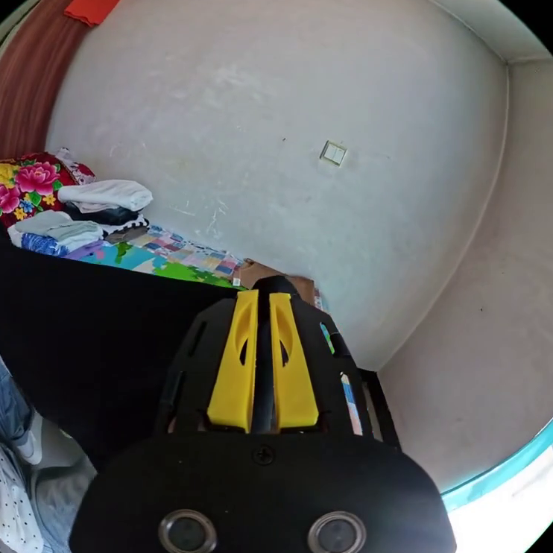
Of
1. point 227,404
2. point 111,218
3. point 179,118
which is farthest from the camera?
point 179,118

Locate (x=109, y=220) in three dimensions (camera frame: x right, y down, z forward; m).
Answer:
(-0.840, -0.303, 0.842)

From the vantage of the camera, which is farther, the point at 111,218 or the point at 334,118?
the point at 334,118

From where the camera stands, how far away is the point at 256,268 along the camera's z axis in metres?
1.273

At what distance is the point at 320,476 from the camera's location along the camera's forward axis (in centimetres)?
3.6

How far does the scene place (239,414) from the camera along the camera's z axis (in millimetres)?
56

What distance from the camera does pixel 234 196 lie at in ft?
3.951

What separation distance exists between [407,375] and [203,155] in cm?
213.6

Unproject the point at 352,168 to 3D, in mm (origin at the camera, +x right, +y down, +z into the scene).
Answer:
(454, -642, 1118)

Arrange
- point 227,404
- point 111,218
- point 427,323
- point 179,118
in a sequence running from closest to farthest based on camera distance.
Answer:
point 227,404, point 111,218, point 179,118, point 427,323

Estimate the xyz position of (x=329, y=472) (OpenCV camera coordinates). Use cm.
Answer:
(1.4, 4.8, 3.7)

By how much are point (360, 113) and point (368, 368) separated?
1966 mm

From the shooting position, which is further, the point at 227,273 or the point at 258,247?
the point at 258,247

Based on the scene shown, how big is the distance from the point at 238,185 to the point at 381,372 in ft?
6.296

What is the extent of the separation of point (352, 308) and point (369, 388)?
895mm

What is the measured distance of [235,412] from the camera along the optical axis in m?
0.057

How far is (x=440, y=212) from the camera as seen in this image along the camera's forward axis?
1.170m

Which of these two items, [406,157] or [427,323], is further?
[427,323]

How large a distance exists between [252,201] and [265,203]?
8.1 cm

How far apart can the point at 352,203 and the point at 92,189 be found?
1.508 metres

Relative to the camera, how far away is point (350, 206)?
3.950ft

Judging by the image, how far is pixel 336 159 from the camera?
43.48 inches

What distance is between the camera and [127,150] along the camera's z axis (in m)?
1.061
